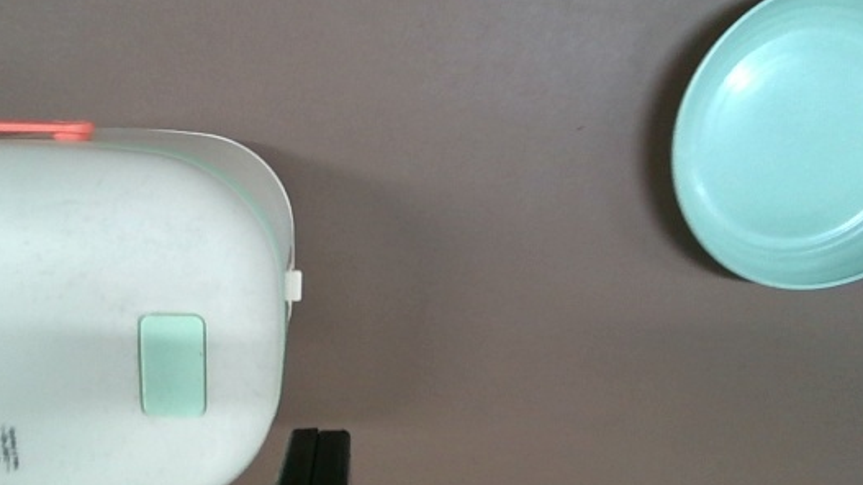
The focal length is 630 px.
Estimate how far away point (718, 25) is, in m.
0.398
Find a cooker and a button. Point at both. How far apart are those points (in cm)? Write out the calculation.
Cooker: at (45, 312), depth ~ 23.4 cm
Button: at (176, 364), depth ~ 24.3 cm
Gap in the image plane ~ 5.1 cm
Depth gap = 24.3 - 23.4 = 0.9 cm
Straight-line distance = sqrt(gap in the image plane**2 + depth gap**2) = sqrt(5.1**2 + 0.9**2) = 5.2 cm
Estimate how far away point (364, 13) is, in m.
0.389
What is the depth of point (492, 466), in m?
0.464
